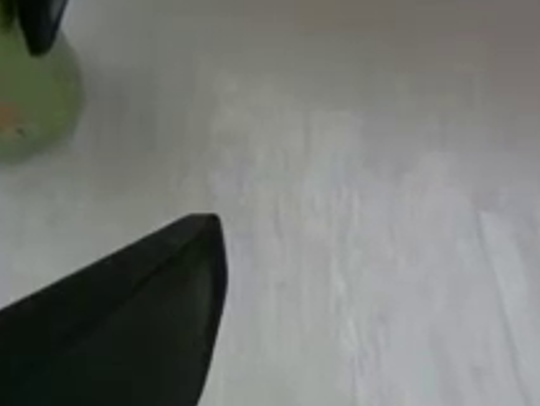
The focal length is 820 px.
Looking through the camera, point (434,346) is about 13 inches away.
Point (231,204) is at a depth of 14 inches.
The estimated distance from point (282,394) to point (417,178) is 4 inches.
